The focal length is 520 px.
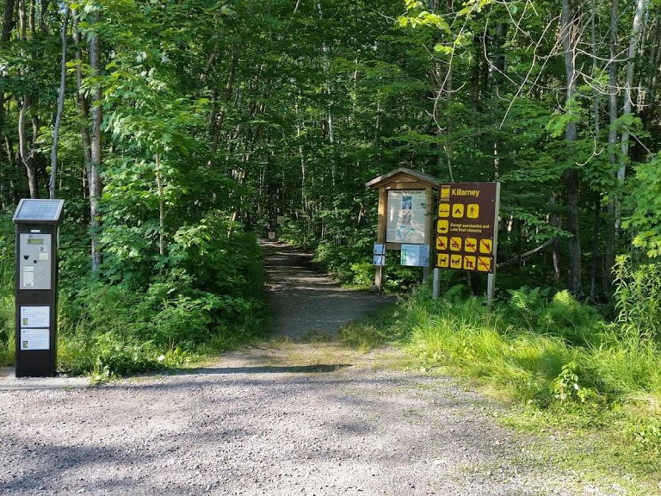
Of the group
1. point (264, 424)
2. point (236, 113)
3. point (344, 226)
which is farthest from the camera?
point (344, 226)

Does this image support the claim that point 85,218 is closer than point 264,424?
No

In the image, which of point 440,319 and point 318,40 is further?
point 318,40

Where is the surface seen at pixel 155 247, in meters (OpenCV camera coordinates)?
(-2.54, -0.01, 7.47)

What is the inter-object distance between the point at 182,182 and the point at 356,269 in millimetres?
6783

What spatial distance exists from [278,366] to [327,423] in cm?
186

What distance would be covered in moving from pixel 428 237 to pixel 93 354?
7.16 metres

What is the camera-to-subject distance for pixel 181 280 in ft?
23.6

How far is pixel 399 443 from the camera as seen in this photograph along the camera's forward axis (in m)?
3.96

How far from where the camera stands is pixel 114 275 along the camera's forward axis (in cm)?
719

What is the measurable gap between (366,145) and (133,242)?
10.4 meters

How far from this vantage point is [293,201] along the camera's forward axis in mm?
31905

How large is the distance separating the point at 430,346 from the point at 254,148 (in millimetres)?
12114

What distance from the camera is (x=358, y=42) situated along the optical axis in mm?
15047

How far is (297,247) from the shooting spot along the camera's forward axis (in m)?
26.0

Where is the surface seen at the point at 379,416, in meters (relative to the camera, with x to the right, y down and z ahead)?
(0.41, 1.45, 4.50)

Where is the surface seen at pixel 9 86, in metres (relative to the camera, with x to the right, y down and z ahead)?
(-6.13, -3.08, 9.76)

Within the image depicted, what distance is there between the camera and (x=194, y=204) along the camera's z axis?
332 inches

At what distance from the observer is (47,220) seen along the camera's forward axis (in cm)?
511

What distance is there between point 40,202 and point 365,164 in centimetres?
1129

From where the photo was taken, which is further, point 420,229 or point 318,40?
point 318,40

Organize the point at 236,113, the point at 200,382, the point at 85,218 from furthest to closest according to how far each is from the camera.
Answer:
the point at 236,113, the point at 85,218, the point at 200,382

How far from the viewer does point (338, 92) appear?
16098mm
